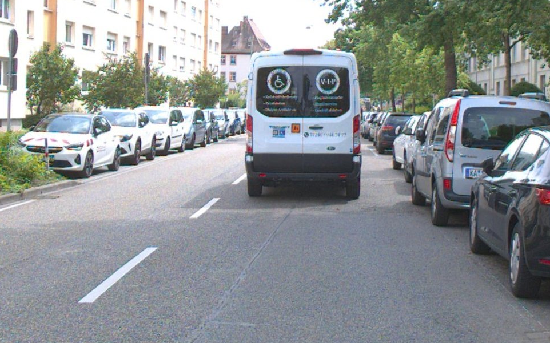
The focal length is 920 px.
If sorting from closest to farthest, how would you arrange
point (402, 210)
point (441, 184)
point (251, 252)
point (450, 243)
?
point (251, 252)
point (450, 243)
point (441, 184)
point (402, 210)

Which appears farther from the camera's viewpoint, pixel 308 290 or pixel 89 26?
pixel 89 26

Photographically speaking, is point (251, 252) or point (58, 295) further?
point (251, 252)

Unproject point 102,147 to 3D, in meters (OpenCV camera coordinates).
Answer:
(-4.22, -0.56, 22.68)

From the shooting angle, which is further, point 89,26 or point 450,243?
point 89,26

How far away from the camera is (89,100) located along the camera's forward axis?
53646 millimetres

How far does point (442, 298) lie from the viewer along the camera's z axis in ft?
24.4

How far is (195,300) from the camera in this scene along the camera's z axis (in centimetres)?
724

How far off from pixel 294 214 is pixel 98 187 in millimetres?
6889

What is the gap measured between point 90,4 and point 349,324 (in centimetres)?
5373

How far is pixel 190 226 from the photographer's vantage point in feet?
39.2

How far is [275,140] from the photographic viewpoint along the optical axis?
14992 millimetres

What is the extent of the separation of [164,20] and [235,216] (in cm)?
6578

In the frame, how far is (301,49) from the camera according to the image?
1493 centimetres

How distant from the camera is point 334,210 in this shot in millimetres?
14118

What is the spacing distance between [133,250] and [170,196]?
21.8ft

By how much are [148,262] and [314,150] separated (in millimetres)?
6250

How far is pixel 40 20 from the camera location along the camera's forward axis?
162ft

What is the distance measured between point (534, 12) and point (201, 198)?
14.4 m

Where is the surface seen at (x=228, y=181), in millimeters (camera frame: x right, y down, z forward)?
(-987, 203, 19712)

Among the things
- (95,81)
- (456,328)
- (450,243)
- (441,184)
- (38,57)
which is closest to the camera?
(456,328)

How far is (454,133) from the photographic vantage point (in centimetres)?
1258

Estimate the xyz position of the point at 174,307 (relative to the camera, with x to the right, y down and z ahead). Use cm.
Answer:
(-75, 96, 693)
